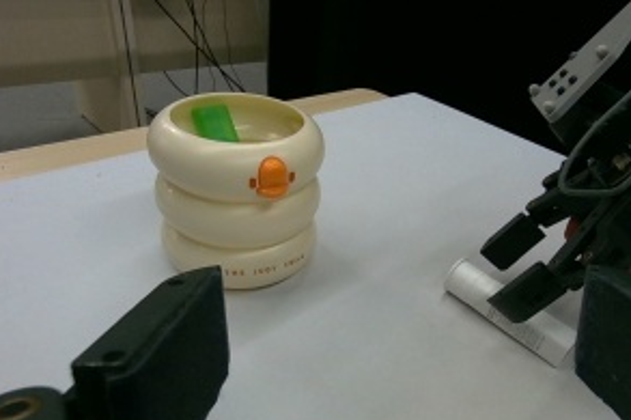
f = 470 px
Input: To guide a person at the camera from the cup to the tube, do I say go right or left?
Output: right
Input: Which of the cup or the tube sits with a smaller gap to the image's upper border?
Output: the cup
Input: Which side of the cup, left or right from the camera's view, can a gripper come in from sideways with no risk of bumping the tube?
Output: left
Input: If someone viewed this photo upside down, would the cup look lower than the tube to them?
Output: yes
